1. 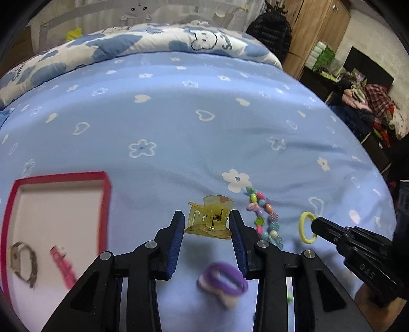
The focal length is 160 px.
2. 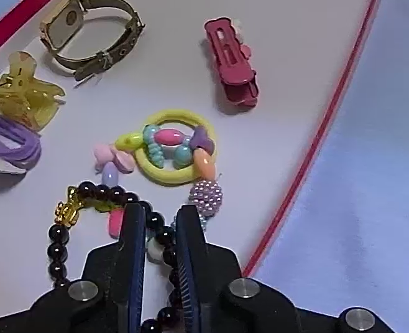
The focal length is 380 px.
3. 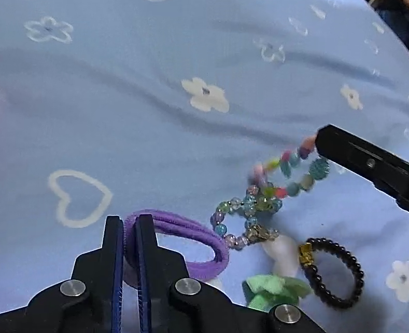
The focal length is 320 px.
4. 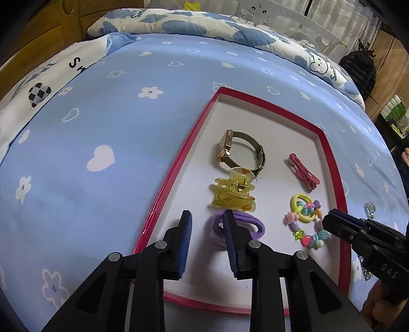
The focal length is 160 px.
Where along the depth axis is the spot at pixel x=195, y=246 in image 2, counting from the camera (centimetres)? Approximately 10.4 centimeters.
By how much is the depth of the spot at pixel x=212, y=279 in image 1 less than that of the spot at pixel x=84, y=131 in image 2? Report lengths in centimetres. 6.5 centimeters.
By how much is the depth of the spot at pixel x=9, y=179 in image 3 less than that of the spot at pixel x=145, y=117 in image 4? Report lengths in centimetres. 4.6 centimeters.
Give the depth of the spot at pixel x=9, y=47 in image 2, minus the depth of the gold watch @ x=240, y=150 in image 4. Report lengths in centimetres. 3.2 centimeters.
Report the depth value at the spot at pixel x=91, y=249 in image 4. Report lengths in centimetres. Approximately 10.0 centimeters.
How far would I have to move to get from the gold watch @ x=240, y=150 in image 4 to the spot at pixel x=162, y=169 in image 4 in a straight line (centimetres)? Approximately 9.8 centimeters.
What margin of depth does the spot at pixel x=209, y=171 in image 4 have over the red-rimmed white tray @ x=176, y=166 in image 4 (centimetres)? Approximately 3.2 centimeters.
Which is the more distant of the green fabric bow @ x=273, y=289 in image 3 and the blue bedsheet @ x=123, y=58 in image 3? The blue bedsheet.
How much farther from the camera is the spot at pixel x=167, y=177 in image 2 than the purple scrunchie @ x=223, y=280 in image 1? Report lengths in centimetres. 3.5 centimeters.
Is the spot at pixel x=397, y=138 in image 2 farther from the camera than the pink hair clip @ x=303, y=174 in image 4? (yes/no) No.
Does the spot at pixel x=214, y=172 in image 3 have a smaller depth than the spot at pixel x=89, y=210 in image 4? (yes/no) No.
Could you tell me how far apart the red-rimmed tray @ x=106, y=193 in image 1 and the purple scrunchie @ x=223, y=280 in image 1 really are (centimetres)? Approximately 14.7 centimeters.
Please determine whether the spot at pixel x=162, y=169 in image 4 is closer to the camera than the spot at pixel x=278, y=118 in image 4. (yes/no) Yes.
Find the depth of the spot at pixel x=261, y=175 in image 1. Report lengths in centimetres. Approximately 20.7 centimeters.
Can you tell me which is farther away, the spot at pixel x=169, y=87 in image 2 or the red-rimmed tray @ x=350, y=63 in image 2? The spot at pixel x=169, y=87 in image 2.
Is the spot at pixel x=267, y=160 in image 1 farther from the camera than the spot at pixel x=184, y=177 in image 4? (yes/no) Yes.
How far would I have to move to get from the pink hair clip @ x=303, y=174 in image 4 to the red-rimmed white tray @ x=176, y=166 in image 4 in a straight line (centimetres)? Approximately 16.2 centimeters.
